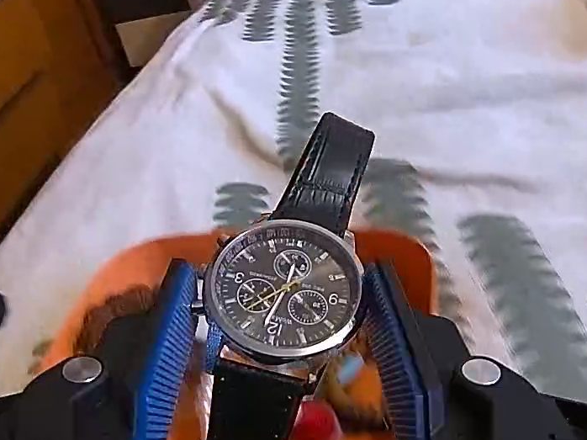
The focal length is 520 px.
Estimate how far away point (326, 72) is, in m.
0.599
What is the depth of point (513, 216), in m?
0.330
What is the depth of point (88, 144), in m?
0.595
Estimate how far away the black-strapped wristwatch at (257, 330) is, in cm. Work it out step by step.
True size ≈ 2.9 cm
Edges: (204, 309), (329, 359)
Size in pixels = √((329 - 204)² + (359 - 309)²) = 135 px
Distance = focal length · true size / size in pixels = 520 · 2.9 / 135 = 11.2 cm
